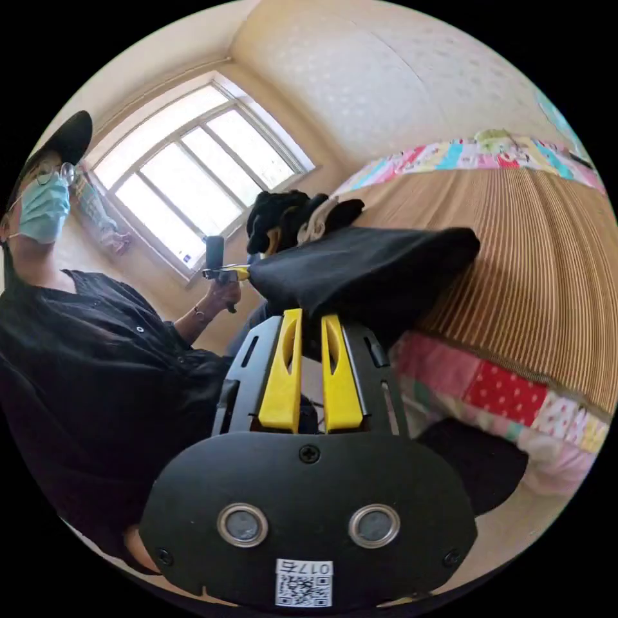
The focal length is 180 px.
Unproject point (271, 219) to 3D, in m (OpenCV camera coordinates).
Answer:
(-0.136, -0.351, 0.596)

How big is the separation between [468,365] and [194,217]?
74.08 inches

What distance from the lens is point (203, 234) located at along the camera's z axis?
1348mm

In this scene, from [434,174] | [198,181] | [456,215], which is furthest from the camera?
[198,181]

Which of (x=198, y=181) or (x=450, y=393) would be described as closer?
(x=450, y=393)

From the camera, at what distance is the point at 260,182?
4.677 feet

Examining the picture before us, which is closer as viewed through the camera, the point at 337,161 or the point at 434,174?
the point at 434,174

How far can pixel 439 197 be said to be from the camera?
0.386 m

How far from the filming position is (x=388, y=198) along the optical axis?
1.898ft

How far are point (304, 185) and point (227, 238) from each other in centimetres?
88.9

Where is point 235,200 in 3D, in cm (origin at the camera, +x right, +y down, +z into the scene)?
(-67.7, -105.5, 136.9)

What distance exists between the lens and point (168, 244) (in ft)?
4.006

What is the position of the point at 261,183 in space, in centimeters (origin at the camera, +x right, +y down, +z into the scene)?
(-46.2, -128.5, 143.3)

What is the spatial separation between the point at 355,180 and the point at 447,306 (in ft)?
4.544

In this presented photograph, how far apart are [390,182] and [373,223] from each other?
0.426 metres

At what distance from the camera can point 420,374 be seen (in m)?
0.197

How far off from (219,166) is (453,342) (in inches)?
80.14

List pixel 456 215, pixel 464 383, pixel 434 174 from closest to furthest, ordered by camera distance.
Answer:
1. pixel 464 383
2. pixel 456 215
3. pixel 434 174

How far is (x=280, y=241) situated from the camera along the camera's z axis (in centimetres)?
62.1

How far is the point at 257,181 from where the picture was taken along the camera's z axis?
4.617 feet

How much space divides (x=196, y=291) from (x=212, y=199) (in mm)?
854

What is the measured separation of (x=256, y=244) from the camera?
0.647 meters

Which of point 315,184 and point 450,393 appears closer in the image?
point 450,393
